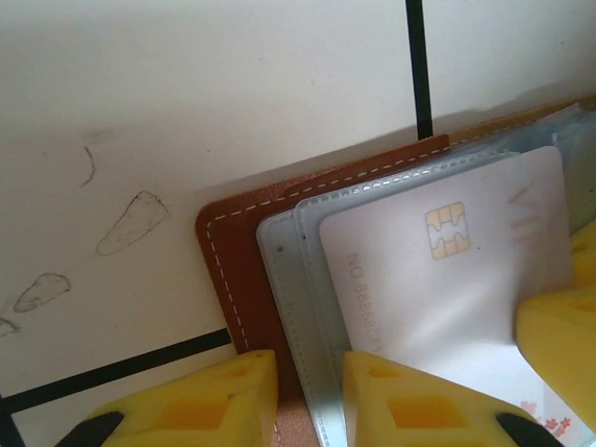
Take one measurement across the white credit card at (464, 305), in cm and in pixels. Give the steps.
Physical span ~ 5.5 cm
Edges: (350, 339), (571, 275)
Span in the image = sqrt((571 - 350)**2 + (339 - 275)**2) = 230 px
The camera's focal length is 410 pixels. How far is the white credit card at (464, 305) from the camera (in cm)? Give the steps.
Depth = focal length * physical span / span in the image = 410 * 5.5 / 230 = 9.8 cm
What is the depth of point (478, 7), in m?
0.09
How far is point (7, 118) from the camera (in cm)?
6.9
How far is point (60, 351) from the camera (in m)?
0.08
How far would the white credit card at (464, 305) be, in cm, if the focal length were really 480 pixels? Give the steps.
Depth = focal length * physical span / span in the image = 480 * 5.5 / 230 = 11.5 cm
